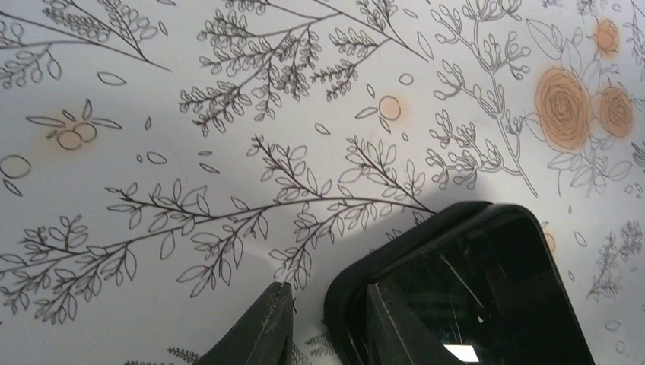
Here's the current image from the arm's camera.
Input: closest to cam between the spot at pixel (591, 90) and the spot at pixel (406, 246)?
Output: In this photo, of the spot at pixel (591, 90) and the spot at pixel (406, 246), the one closer to the camera is the spot at pixel (406, 246).
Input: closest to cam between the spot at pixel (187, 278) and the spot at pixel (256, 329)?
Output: In this photo, of the spot at pixel (187, 278) and the spot at pixel (256, 329), the one closer to the camera is the spot at pixel (256, 329).
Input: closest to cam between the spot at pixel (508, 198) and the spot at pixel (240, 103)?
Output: In this photo, of the spot at pixel (508, 198) and the spot at pixel (240, 103), the one closer to the camera is the spot at pixel (240, 103).
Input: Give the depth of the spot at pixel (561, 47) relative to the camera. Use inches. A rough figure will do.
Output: The distance from the camera to the spot at pixel (561, 47) is 6 in.
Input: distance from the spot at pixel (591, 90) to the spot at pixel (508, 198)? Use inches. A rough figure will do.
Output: A straight line from the spot at pixel (591, 90) to the spot at pixel (508, 198) would be 3 in long.
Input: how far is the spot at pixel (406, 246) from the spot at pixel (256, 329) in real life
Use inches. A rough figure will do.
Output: Straight-line distance, the spot at pixel (256, 329) to the spot at pixel (406, 246): 2 in.
